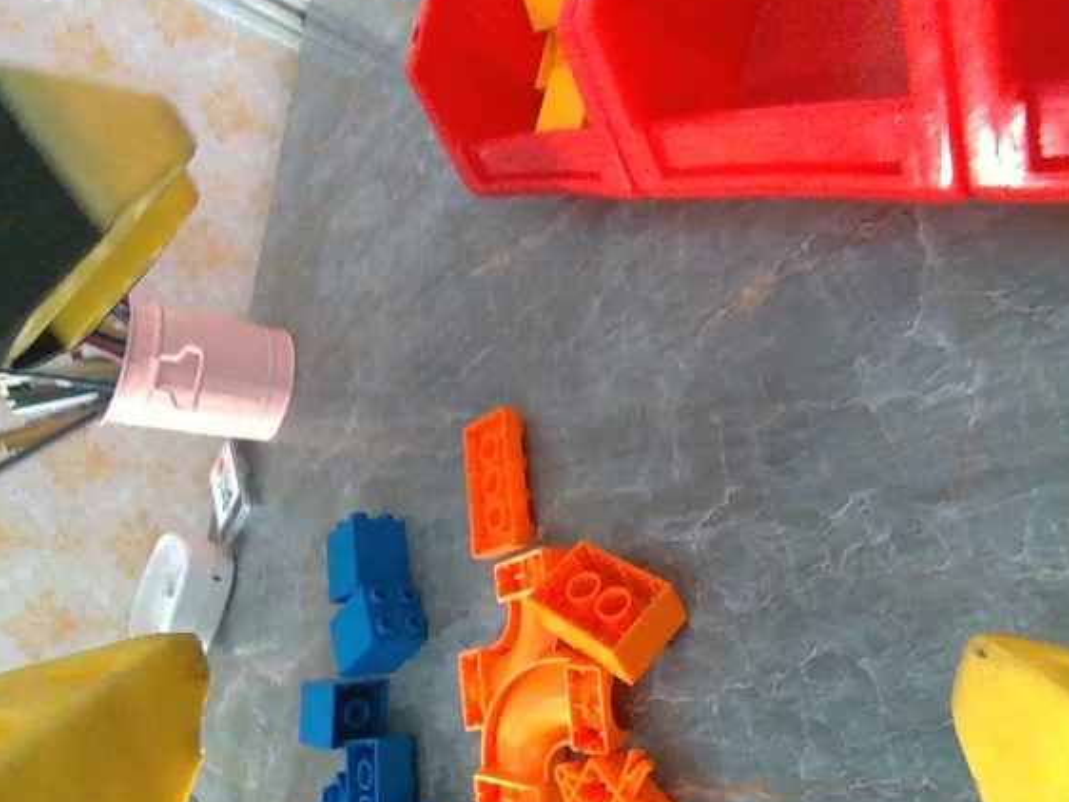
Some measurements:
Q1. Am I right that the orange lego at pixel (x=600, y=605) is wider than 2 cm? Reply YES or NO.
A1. YES.

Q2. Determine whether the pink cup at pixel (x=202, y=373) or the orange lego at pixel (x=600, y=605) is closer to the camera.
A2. The orange lego is nearer.

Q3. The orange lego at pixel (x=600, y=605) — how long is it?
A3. My estimate is 51 mm.

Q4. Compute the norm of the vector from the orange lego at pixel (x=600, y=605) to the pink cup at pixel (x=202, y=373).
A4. Somewhere around 372 mm.

